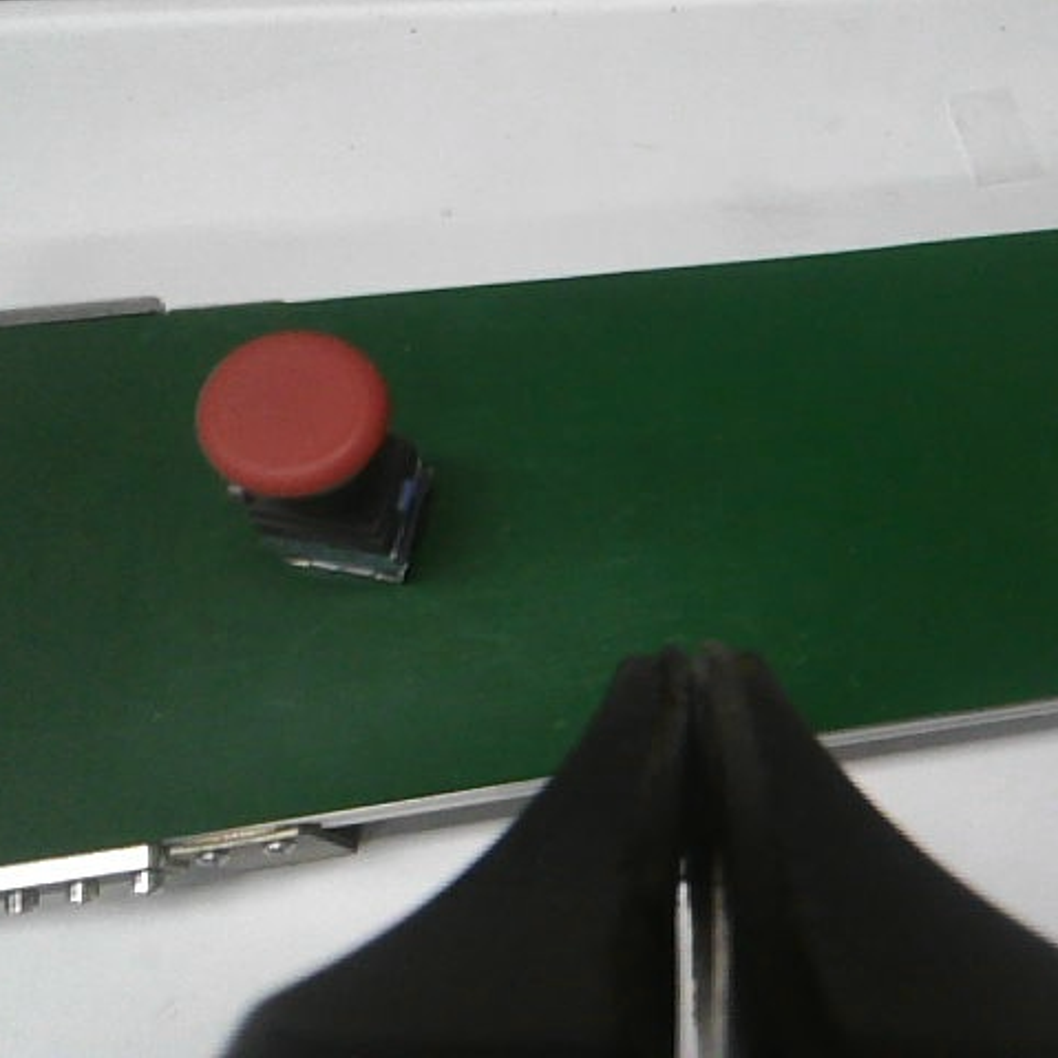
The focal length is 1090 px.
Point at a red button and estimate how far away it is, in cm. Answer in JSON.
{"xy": [292, 407], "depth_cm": 23.4}
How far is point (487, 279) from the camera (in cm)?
41.0
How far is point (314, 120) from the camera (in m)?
0.431
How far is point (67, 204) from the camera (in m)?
0.404
